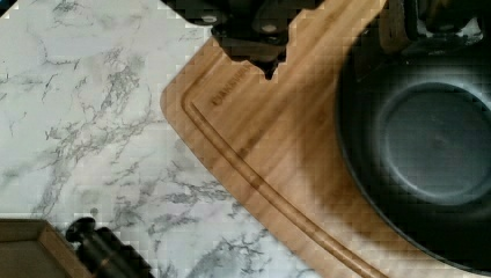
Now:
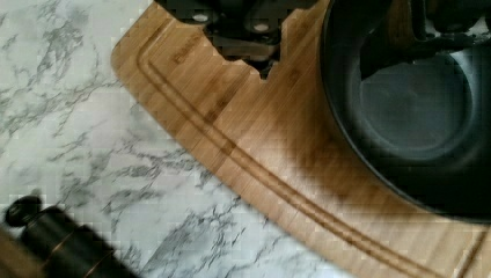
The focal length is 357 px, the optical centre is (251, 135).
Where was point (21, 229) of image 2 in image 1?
[78, 244]
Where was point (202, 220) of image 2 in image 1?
[232, 247]
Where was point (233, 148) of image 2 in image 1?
[261, 183]
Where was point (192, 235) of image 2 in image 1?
[223, 261]
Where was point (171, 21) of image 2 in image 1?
[213, 67]
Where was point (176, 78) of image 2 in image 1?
[214, 117]
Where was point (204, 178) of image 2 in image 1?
[235, 208]
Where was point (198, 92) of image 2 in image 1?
[233, 130]
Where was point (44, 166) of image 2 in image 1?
[102, 189]
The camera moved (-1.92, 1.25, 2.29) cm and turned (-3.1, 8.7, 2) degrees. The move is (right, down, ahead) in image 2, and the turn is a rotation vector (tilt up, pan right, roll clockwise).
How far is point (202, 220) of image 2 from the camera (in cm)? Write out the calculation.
Same point in image 1: (232, 247)
Lens distortion: small
Corrected for the turn = (232, 247) rotated by (3.1, -8.7, -2) degrees = (181, 230)
Shift in x = 181 - 202 = -21 px
Pixels from centre = 181 - 251 = -70 px
Depth = (focal length · move right - pixels from centre · move ahead) / shift = (357 · (-1.92) - (-70) · 2.29) / (-21) = (-685.44 - (-160.3)) / (-21) = -525.14 / (-21) = 25.0 cm
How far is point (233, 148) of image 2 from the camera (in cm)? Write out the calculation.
Same point in image 1: (261, 183)
Lens distortion: small
Corrected for the turn = (261, 183) rotated by (3.1, -8.7, -2) degrees = (208, 164)
Shift in x = 208 - 233 = -25 px
Pixels from centre = 208 - 251 = -43 px
Depth = (focal length · move right - pixels from centre · move ahead) / shift = (357 · (-1.92) - (-43) · 2.29) / (-25) = (-685.44 - (-98.47)) / (-25) = -586.97 / (-25) = 23.5 cm
